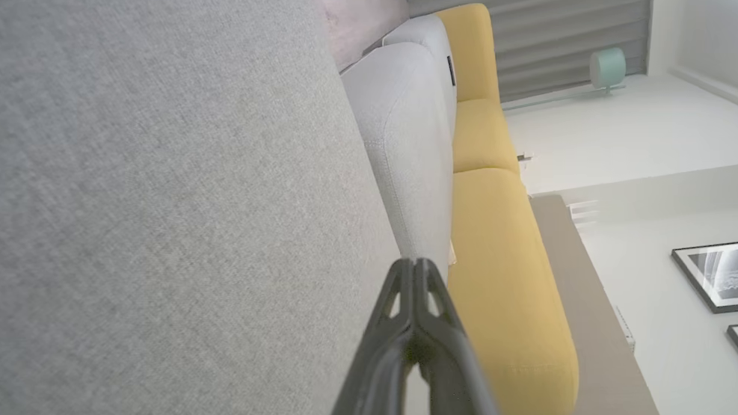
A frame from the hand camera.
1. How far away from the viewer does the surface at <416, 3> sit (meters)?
3.458
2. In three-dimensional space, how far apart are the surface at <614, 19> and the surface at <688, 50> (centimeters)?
70.9
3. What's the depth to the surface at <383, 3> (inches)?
95.4
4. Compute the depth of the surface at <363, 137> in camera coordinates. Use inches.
26.3
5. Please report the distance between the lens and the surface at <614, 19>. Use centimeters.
314.5
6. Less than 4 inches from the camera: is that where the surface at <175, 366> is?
Nope
